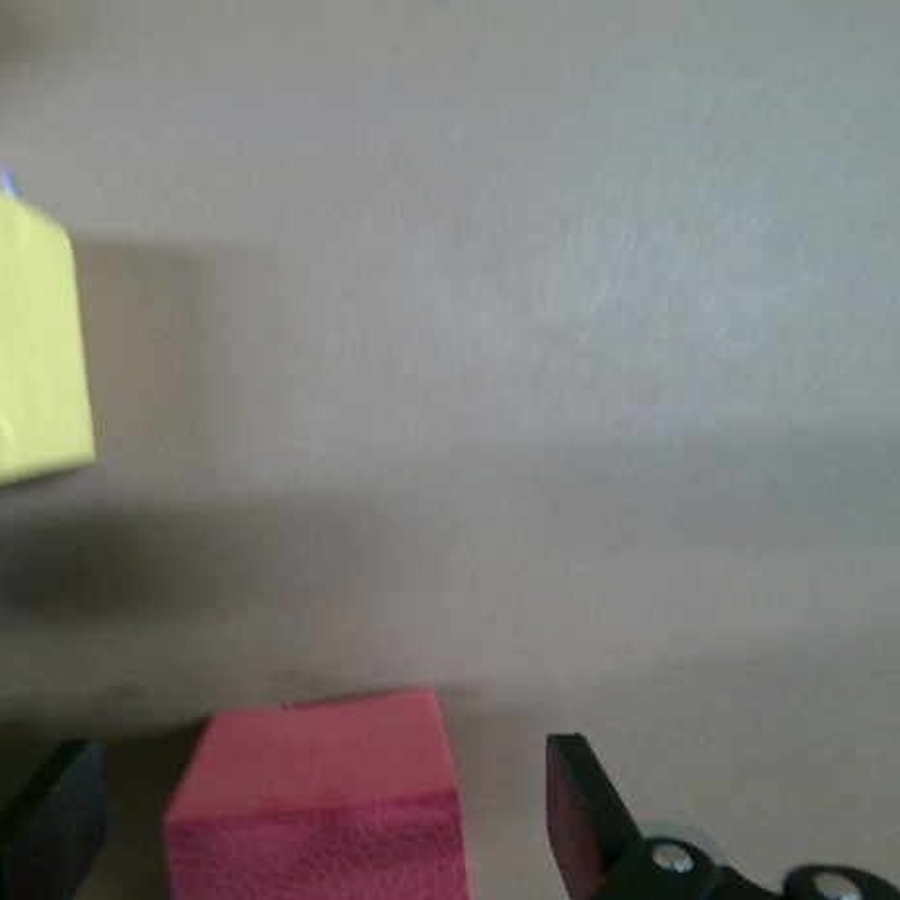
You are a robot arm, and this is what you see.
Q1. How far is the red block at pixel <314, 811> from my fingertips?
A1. approx 2.0cm

